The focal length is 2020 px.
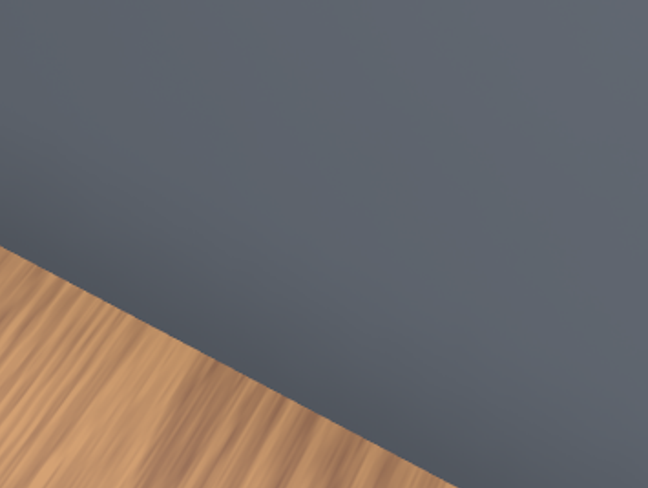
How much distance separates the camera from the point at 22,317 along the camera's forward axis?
16.30 inches

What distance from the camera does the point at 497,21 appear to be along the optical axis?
0.318 metres

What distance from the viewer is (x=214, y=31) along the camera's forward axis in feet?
1.190

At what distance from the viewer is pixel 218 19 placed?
361mm

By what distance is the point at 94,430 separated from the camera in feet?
1.257

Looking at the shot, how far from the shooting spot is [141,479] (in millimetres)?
371

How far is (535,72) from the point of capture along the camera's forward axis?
317 mm
